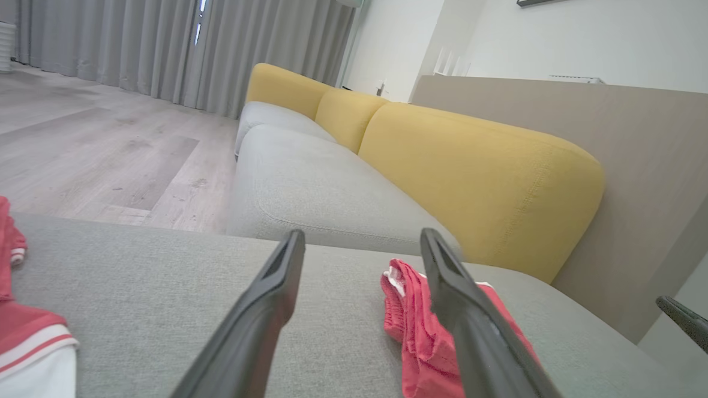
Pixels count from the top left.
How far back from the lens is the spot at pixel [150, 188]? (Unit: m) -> Estimated at 1.20 metres.
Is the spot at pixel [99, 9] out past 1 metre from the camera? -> Yes
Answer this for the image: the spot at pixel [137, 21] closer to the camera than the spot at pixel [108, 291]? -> No
